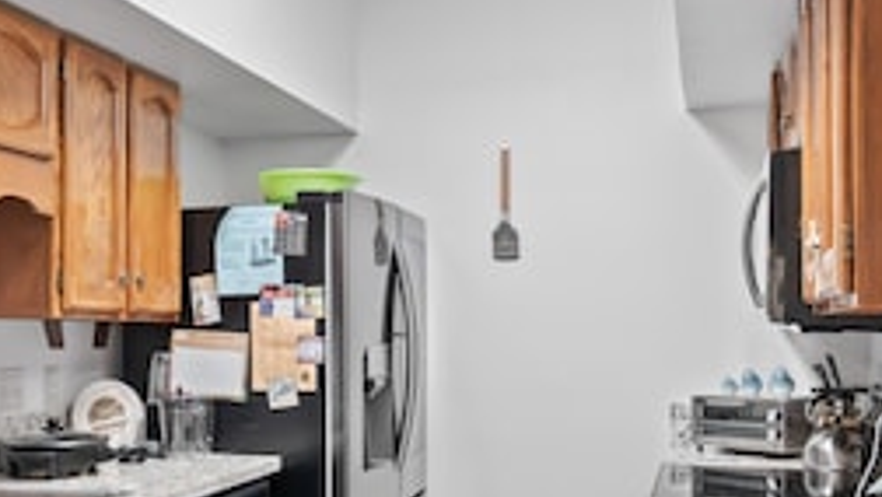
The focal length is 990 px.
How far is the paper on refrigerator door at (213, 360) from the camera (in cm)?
310.7
